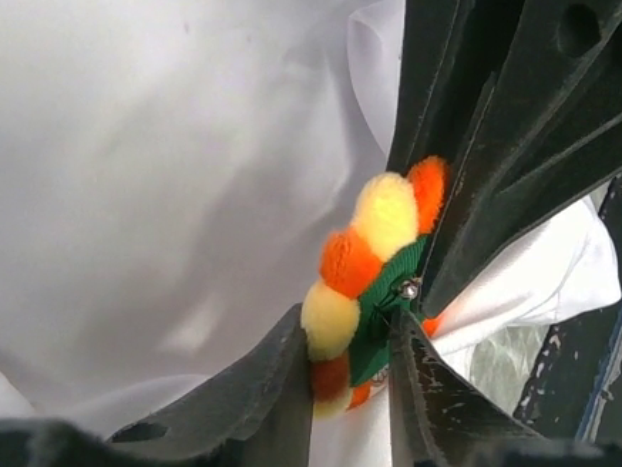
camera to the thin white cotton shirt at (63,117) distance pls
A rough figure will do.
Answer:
approximately 17 centimetres
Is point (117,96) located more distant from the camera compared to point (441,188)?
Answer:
yep
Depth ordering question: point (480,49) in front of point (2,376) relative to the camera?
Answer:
yep
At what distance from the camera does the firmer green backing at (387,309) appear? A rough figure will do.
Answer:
approximately 14 centimetres
